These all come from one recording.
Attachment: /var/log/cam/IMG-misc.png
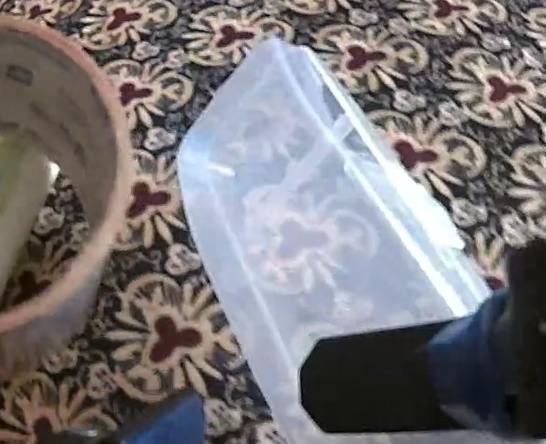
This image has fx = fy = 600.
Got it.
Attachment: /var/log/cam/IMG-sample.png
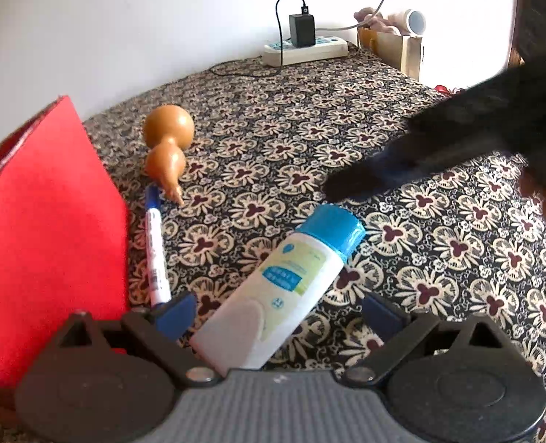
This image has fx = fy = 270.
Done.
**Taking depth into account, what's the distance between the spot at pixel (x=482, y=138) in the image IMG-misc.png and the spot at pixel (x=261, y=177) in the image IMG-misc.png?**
approx. 86 mm

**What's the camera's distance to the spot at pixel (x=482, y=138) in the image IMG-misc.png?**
approx. 194 mm

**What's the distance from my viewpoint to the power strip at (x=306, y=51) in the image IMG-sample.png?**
approx. 437 mm

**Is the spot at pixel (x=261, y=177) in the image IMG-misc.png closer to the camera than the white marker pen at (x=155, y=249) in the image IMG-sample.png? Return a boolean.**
true

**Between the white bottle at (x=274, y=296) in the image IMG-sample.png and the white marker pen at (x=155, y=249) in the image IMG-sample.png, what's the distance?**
approx. 105 mm

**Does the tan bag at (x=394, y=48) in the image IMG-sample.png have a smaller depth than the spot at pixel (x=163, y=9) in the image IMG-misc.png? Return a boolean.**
false

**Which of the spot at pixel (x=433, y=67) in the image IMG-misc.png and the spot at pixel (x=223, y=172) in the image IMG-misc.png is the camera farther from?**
the spot at pixel (x=433, y=67) in the image IMG-misc.png

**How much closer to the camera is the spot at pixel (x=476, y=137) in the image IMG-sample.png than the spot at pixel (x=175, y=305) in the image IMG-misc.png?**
103 mm

